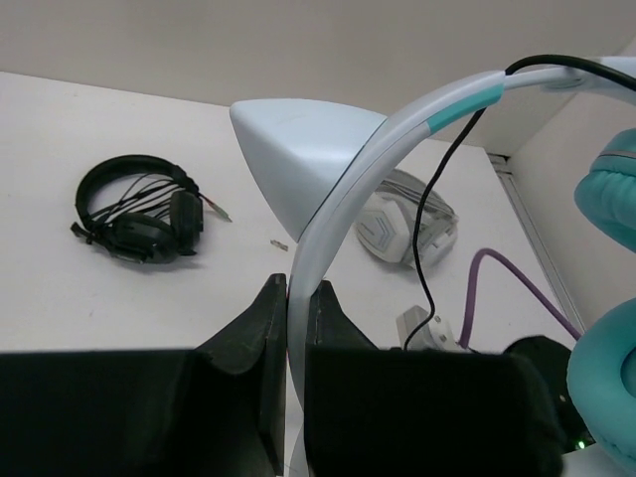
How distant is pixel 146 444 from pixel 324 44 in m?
0.733

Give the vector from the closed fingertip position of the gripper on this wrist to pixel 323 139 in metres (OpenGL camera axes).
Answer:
(0.008, 0.047, 0.033)

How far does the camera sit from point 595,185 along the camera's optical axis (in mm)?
131

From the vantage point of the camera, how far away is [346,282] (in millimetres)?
631

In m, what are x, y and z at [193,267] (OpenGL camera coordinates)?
(-0.179, -0.037, -0.561)

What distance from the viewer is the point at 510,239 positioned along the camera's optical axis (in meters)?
0.819

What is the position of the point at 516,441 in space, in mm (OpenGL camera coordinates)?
(15, -15, -29)

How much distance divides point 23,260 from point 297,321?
52.8 centimetres

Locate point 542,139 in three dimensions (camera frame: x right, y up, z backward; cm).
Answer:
(53.6, 24.5, -92.6)

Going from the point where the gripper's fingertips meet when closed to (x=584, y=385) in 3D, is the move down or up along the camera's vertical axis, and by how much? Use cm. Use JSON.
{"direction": "down", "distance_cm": 4.3}

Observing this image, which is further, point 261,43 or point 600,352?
point 261,43

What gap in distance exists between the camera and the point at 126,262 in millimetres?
533

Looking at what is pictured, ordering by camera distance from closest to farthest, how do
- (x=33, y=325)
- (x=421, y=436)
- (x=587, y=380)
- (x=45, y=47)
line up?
1. (x=421, y=436)
2. (x=587, y=380)
3. (x=33, y=325)
4. (x=45, y=47)

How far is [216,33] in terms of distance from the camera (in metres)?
0.628

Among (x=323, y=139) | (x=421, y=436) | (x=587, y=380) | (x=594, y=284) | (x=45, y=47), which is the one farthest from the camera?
(x=594, y=284)

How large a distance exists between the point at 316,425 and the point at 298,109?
10.8 cm

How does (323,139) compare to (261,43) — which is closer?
(323,139)

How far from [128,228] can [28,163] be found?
220 millimetres

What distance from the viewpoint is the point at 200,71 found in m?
0.682

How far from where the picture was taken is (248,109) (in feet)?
0.411

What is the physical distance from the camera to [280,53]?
0.674 m

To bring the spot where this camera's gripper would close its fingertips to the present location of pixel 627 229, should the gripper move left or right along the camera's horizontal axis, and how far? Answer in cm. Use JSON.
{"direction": "right", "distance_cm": 11.0}

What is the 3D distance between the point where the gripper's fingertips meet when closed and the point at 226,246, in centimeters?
46.5

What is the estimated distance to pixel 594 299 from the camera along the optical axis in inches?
31.12

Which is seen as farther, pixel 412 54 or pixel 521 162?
pixel 521 162

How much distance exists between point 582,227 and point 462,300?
360mm

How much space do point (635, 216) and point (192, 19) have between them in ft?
2.162
